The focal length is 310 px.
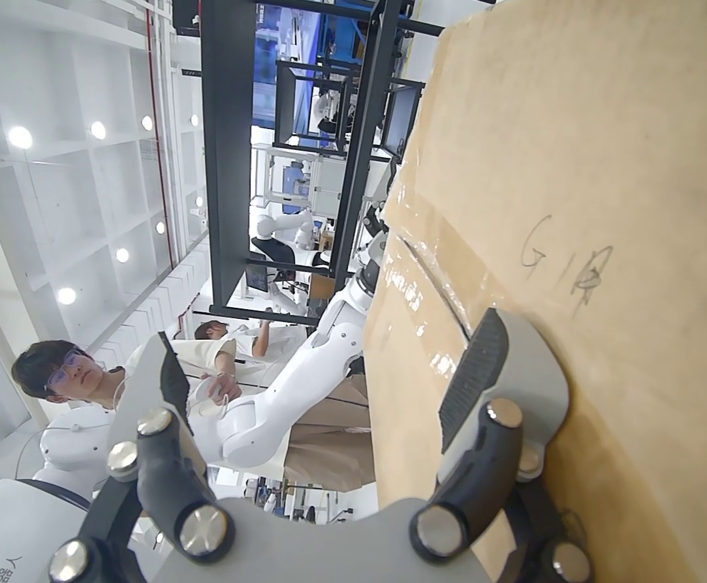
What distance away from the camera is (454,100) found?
0.172m

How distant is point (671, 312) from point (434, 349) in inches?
4.16

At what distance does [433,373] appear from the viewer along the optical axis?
0.159 metres

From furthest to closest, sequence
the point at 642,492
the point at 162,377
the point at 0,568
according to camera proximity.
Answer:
the point at 0,568 → the point at 162,377 → the point at 642,492

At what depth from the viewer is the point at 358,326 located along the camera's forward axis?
18.20 inches

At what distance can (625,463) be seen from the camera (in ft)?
0.223

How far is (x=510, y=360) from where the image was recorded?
8.1 cm

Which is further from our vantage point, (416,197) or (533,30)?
(416,197)

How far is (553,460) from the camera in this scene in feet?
0.266

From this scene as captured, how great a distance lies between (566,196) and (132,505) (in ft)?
0.468

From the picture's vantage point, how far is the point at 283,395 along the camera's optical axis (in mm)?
535

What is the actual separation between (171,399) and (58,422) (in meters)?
0.613

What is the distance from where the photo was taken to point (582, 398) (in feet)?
0.263

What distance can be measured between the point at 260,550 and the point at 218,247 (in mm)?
814

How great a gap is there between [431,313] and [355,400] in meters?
0.884

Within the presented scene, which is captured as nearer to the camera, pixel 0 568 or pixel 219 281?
pixel 0 568

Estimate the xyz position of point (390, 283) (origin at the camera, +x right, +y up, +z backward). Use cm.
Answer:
(2.7, 0.2, -24.9)

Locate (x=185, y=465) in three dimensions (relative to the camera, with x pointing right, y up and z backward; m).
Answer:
(-0.038, -0.040, -0.067)

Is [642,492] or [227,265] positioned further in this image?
[227,265]

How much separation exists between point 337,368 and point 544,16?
17.89 inches

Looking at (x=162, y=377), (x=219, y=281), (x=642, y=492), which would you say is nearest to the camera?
(x=642, y=492)

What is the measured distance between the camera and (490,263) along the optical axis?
127 mm

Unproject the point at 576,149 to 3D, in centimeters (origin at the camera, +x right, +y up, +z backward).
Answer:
(6.4, 4.1, -9.3)
